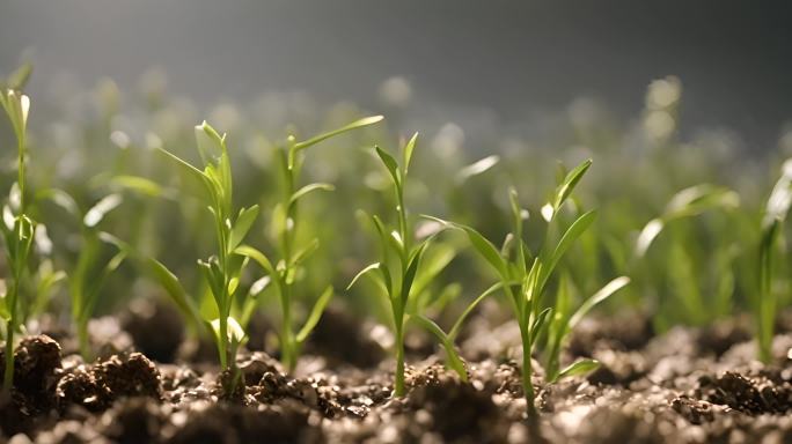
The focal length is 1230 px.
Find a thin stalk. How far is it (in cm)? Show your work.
Location: (527, 371)
Edges: (525, 326), (530, 416)
Span in the image = √((530 − 525)² + (416 − 326)²) = 90 px
True span ≈ 2.2 cm
Distance = focal length × true span ÷ span in the image = 1230 × 2.2 ÷ 90 = 30.1 cm
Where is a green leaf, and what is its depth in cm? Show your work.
Location: (338, 131)
Edges: (294, 147), (381, 116)
Span in the image = √((381 − 294)² + (147 − 116)²) = 92 px
True span ≈ 2.3 cm
Distance = focal length × true span ÷ span in the image = 1230 × 2.3 ÷ 92 = 30.8 cm
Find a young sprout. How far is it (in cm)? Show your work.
Location: (403, 269)
Edges: (385, 152), (405, 392)
Span in the image = √((405 − 385)² + (392 − 152)²) = 241 px
True span ≈ 6.1 cm
Distance = focal length × true span ÷ span in the image = 1230 × 6.1 ÷ 241 = 31.1 cm
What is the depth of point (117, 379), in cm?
31.3
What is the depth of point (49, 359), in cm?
32.1
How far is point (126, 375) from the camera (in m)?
0.314
